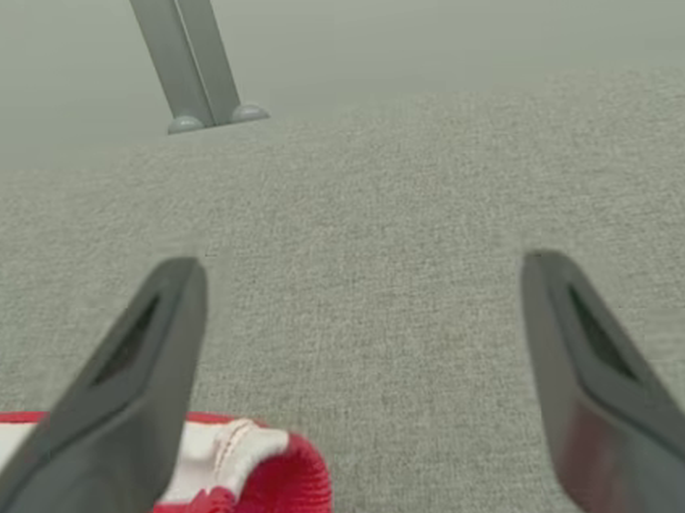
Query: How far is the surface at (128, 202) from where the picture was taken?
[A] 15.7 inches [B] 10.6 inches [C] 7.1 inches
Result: [A] 15.7 inches
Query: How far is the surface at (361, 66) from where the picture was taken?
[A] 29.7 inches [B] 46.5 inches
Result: [A] 29.7 inches
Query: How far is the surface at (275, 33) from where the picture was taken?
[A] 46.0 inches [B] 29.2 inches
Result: [B] 29.2 inches
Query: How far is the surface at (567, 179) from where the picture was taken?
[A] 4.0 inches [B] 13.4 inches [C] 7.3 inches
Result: [B] 13.4 inches
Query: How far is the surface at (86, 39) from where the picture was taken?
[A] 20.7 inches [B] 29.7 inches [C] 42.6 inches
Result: [B] 29.7 inches
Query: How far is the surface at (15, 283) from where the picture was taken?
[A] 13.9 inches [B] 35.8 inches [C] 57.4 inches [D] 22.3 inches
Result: [A] 13.9 inches
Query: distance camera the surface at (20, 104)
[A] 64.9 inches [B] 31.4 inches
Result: [B] 31.4 inches
